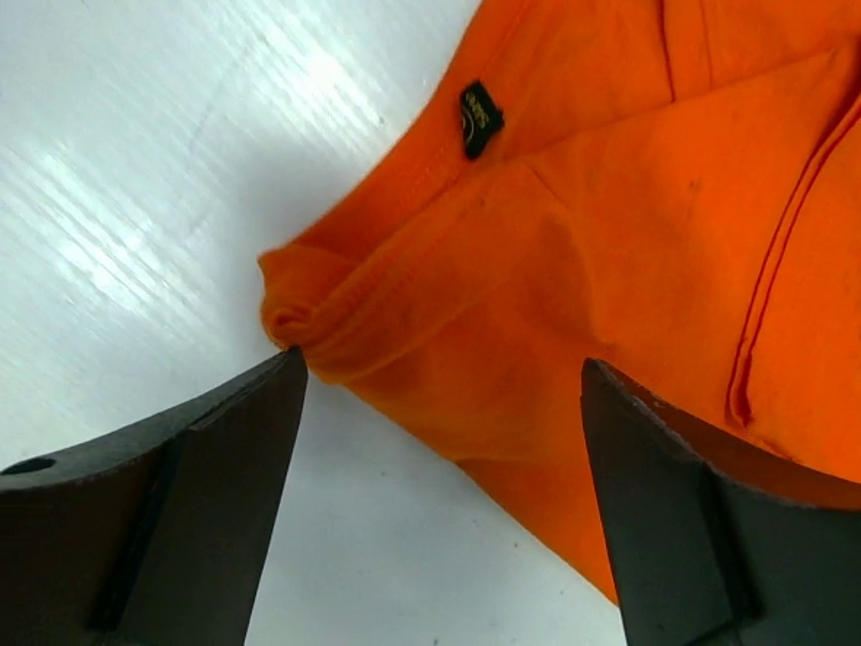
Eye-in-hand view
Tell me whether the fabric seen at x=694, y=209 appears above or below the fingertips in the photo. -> In the photo, the fabric seen at x=694, y=209 is above the fingertips.
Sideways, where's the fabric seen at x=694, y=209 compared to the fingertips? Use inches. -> Should be 3.5in to the right.
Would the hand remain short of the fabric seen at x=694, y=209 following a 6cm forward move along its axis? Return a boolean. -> true
